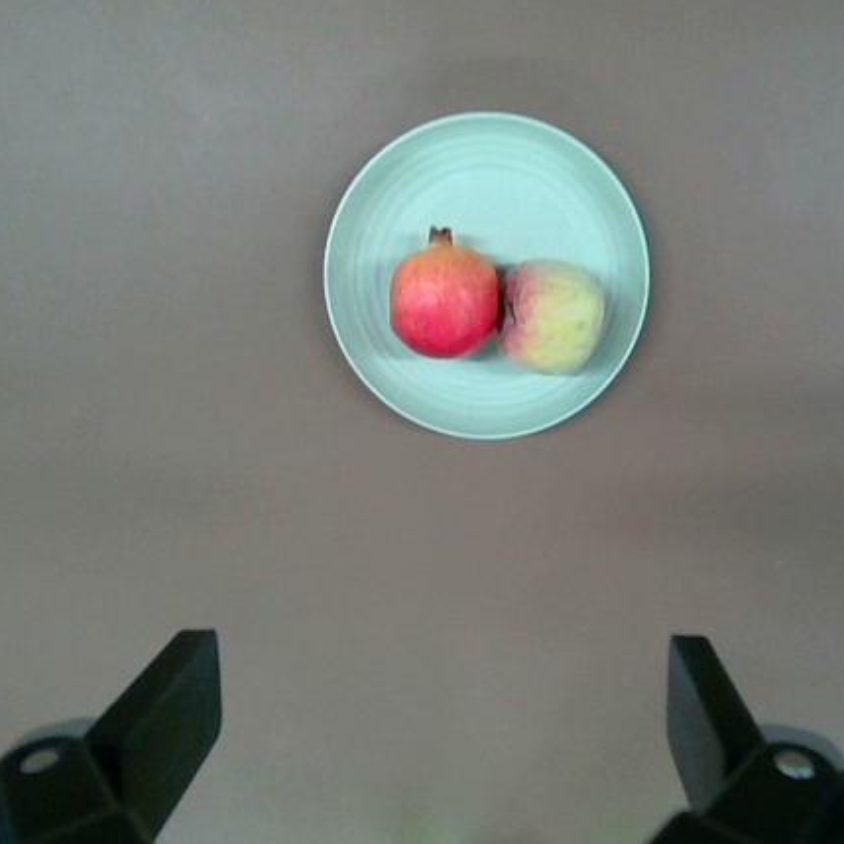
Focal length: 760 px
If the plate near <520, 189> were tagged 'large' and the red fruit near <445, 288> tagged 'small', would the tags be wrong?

no

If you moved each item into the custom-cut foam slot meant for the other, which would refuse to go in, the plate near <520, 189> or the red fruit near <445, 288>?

the plate

